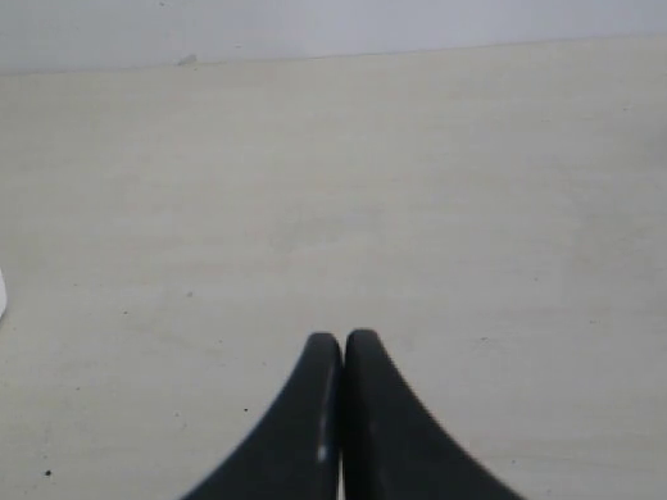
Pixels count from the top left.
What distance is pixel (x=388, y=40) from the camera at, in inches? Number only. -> 26.1
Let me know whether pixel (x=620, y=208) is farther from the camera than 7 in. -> yes
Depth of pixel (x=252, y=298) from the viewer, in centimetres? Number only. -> 39.9
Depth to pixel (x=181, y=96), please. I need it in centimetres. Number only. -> 63.8
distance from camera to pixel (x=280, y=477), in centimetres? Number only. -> 7.3
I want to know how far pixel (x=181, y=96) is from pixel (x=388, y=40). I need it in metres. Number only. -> 0.225
